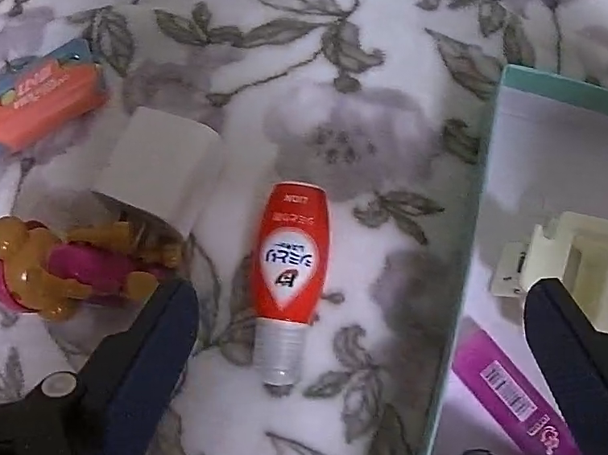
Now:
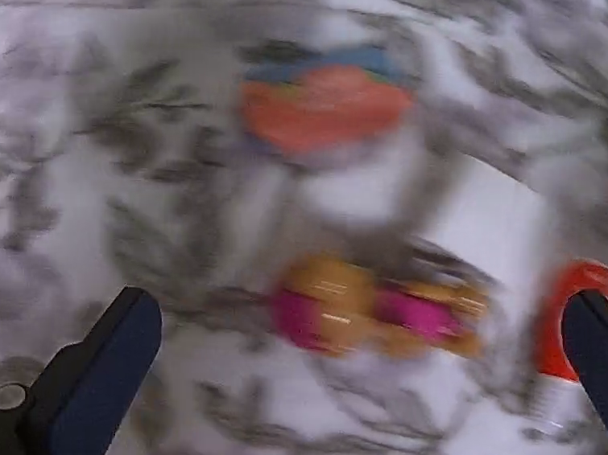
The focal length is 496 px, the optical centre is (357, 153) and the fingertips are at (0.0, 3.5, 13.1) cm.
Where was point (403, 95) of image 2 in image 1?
[99, 72]
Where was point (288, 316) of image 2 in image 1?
out of view
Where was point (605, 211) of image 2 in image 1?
[329, 128]
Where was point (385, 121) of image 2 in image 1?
[83, 99]
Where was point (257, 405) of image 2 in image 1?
[18, 374]
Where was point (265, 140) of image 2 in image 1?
out of view
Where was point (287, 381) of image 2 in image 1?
[32, 348]
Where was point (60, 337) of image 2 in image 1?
out of view
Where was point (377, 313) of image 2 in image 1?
[52, 266]
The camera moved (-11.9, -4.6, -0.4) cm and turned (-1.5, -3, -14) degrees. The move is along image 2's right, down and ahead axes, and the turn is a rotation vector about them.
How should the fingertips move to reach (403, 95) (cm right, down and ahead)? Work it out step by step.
In image 1: (99, 72)
Lens distortion: too large to triangulate
Estimated depth ≈ 21.0 cm
Right of the camera = (x - centre x) * depth / focal length = (403 - 357) * 21.0 / 496 = 1.9 cm
Down from the camera = (y - centre y) * depth / focal length = (95 - 153) * 21.0 / 496 = -2.5 cm
Offset = (right, down, depth) - fingertips = (1.9, -2.5, 21.0) - (0.0, 3.5, 13.1) = (1.9, -6.0, 7.9) cm
Between the fingers? no
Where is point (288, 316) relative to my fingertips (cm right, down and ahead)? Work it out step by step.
In image 1: out of view, so can't triangulate
Estimated depth ≈ 16.4 cm
Right of the camera ≈ -2.4 cm
Down from the camera ≈ 5.6 cm
Offset = (right, down, depth) - fingertips = (-2.4, 5.6, 16.4) - (0.0, 3.5, 13.1) = (-2.4, 2.1, 3.3) cm
Between the fingers? no
